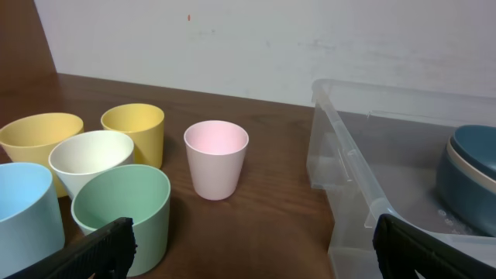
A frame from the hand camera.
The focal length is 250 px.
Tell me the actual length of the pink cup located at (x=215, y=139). 103 millimetres.
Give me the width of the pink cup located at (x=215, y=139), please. 66 millimetres.
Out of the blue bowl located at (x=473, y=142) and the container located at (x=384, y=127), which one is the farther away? The container.
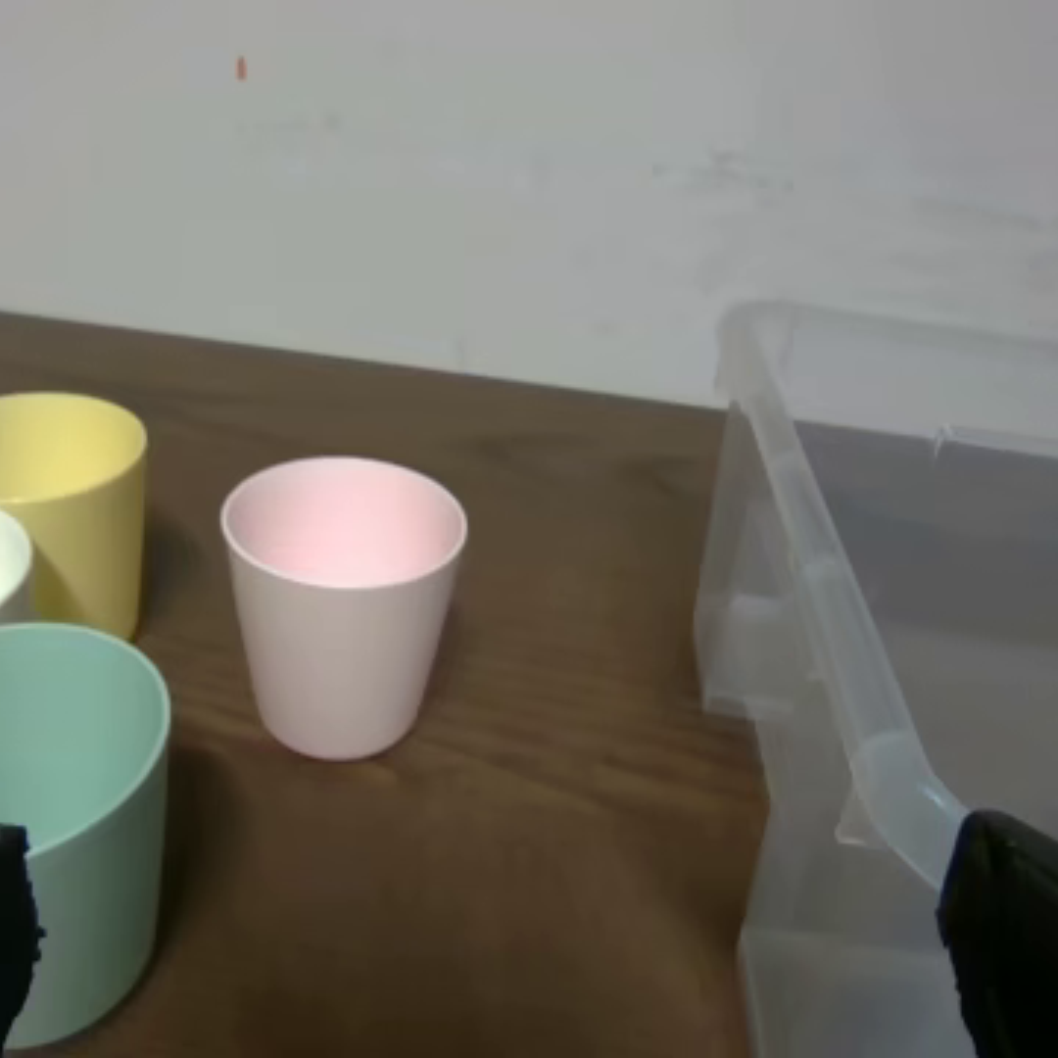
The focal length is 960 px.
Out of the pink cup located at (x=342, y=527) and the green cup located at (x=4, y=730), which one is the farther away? The pink cup.
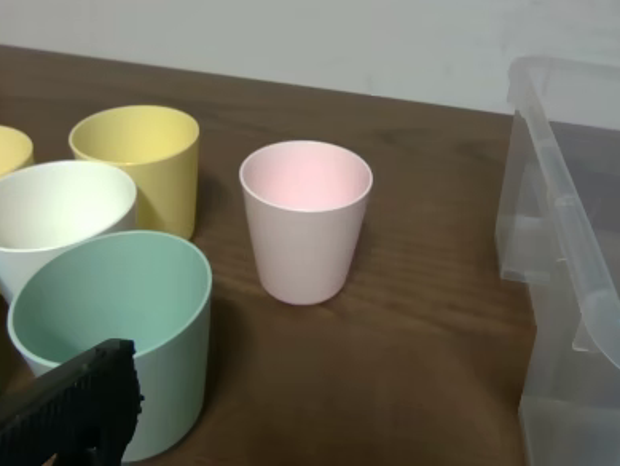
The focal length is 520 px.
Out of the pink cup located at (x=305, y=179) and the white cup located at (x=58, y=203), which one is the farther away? The pink cup.
